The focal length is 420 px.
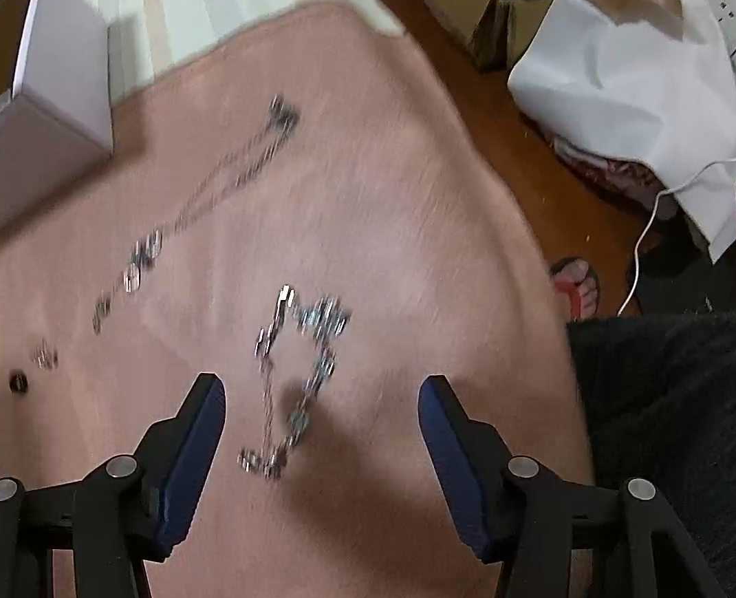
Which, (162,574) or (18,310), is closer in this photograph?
(162,574)

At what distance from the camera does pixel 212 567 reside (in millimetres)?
147

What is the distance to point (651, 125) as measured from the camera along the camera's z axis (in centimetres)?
39.6

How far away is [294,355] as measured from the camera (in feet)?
0.51

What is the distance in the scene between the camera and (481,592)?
135 mm

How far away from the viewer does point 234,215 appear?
16.6 centimetres

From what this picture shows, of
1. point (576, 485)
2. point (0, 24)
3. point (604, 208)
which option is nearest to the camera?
point (576, 485)

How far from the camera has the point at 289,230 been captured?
0.532 ft

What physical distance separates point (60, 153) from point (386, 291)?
0.555ft

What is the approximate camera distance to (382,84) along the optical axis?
168 mm

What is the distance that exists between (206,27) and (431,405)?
0.710 feet

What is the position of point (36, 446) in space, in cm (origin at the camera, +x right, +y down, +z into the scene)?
(-17.0, 8.2, 16.3)

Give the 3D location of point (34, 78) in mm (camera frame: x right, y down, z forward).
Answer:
(-138, -92, 118)

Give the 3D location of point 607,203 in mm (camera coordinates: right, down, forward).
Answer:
(378, -141, 575)

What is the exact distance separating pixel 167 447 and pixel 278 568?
0.10 m

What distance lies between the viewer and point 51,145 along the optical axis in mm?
150

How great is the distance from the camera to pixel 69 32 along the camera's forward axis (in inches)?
5.85

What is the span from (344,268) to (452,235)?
1.67 inches

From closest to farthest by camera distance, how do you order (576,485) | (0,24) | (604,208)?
(576,485) < (0,24) < (604,208)

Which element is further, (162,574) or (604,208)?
(604,208)

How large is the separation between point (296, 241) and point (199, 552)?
0.14 m

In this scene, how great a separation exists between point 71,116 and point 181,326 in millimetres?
111

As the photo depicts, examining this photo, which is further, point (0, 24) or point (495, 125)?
point (495, 125)
